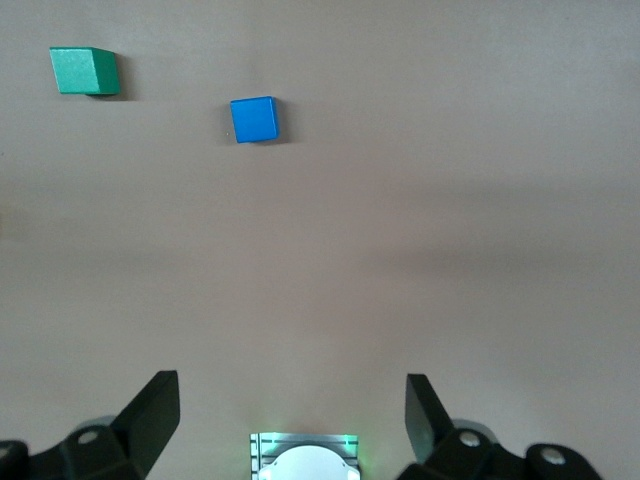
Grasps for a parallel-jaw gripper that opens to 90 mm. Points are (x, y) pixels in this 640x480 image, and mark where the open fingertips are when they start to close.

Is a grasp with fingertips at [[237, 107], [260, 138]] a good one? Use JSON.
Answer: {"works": false, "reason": "too_narrow"}

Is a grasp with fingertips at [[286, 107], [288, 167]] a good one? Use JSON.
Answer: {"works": false, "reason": "slips"}

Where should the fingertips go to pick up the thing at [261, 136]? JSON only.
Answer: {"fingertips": [[229, 122], [287, 115]]}

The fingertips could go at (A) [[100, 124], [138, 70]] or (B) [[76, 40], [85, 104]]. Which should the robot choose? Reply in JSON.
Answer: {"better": "B", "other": "slips"}

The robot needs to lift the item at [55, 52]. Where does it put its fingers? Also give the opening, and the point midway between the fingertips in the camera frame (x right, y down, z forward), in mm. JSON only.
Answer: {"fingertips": [[73, 101], [111, 46]], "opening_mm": 85, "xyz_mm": [-278, -201, 463]}

